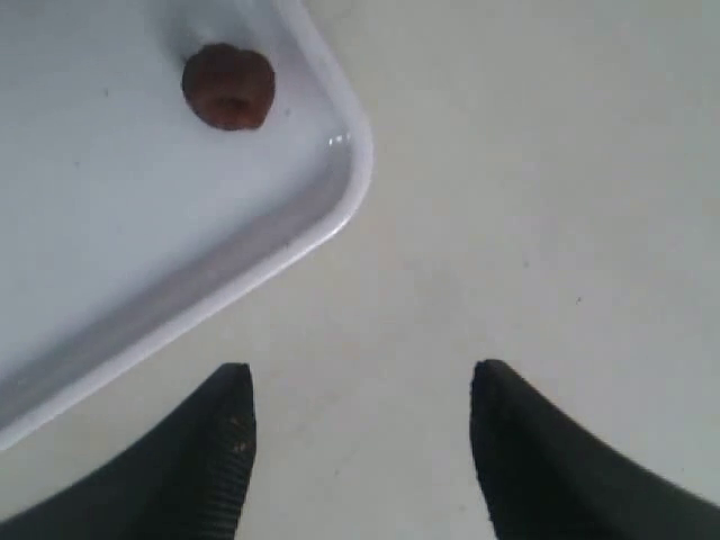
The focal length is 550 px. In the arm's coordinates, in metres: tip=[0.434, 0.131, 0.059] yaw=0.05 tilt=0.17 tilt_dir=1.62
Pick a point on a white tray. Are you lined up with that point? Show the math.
White tray: at (146, 216)
Spot straight below the gripper: (359, 303)
Error right in the image ≈ -0.072 m
Error up in the image ≈ 0.029 m
Image right, in the arm's axes = (cos(yaw), sin(yaw)) = (cos(0.05), sin(0.05)) = (0.999, 0.050)
Image up, in the arm's axes = (-sin(yaw), cos(yaw)) = (-0.050, 0.999)
Move = error right · image right + error up · image up = -0.072 · (0.999, 0.050) + 0.029 · (-0.050, 0.999) = (-0.073, 0.025) m
New position = tip + move = (0.434, 0.131) + (-0.073, 0.025) = (0.361, 0.156) m
Distance to move = √((-0.073)² + 0.025²) = 0.077 m
Lined up (within 0.02 m)? 0.077 ≥ 0.02, so no
